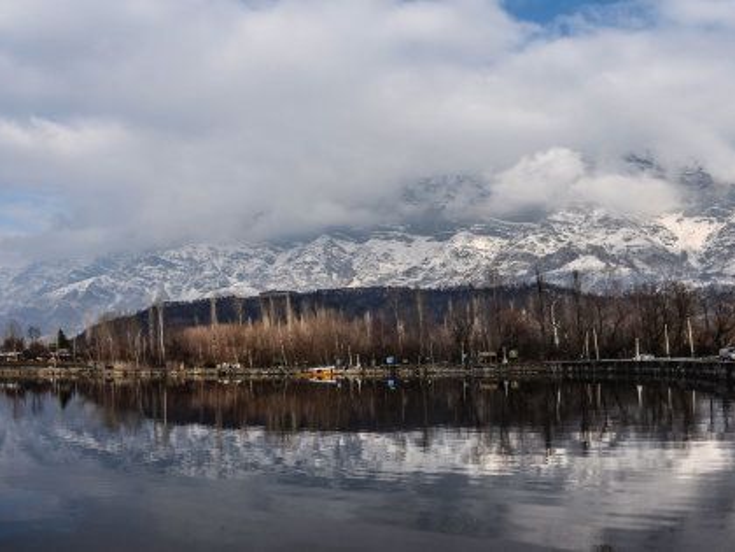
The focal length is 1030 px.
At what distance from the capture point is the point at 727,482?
27.4m

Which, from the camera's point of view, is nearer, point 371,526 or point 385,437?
point 371,526

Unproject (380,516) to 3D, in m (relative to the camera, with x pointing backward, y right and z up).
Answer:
(-24.79, 0.32, -5.78)

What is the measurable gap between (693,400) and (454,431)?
2459 centimetres

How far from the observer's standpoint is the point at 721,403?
60.9m

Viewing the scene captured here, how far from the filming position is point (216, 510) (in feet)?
88.0

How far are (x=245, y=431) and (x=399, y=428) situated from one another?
7.87m

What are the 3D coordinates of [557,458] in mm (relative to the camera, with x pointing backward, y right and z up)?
(-34381, 6409, -6145)

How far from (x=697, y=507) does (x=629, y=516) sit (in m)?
1.99

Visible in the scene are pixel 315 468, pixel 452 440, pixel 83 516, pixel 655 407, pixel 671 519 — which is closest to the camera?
pixel 671 519

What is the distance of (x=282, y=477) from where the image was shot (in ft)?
107

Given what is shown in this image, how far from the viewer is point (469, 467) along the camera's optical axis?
33.3 m

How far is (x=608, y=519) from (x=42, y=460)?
26564mm

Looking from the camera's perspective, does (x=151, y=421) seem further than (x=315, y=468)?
Yes

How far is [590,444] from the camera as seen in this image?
38.5m

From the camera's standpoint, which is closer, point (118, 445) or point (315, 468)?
point (315, 468)

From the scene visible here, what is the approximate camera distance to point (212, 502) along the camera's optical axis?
28.3 m

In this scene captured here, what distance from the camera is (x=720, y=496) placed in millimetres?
25093

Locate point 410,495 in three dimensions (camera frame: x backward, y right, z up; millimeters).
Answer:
(-27822, 1166, -5929)

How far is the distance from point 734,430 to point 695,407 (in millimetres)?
15660

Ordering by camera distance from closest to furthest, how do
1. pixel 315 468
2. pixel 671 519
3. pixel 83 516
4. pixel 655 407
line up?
1. pixel 671 519
2. pixel 83 516
3. pixel 315 468
4. pixel 655 407

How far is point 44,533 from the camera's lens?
82.2 feet

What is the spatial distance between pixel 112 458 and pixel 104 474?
17.1 feet
